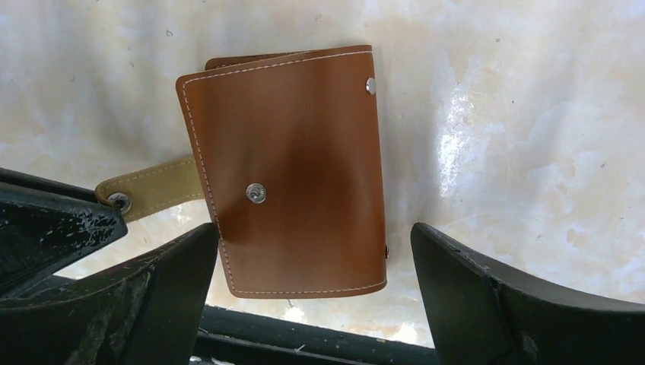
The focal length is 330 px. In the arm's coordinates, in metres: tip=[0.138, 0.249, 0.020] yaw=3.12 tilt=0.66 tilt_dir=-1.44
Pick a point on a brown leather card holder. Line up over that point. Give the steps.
Brown leather card holder: at (289, 175)
Going straight down, the gripper lands at: (314, 230)
Offset right in the picture ≈ -0.009 m
Offset up in the picture ≈ 0.027 m
Picture right, in the arm's axes = (cos(yaw), sin(yaw)) = (cos(3.12), sin(3.12)) = (-1.000, 0.022)
Picture up, in the arm's axes = (-sin(yaw), cos(yaw)) = (-0.022, -1.000)
Move = offset right × picture right + offset up × picture up = -0.009 × (-1.000, 0.022) + 0.027 × (-0.022, -1.000) = (0.008, -0.027) m
Goal = tip + move = (0.138, 0.249) + (0.008, -0.027) = (0.146, 0.222) m
Distance to move = √(0.008² + (-0.027)²) = 0.028 m
Lined up already (within 0.02 m)? 0.028 ≥ 0.02, so no
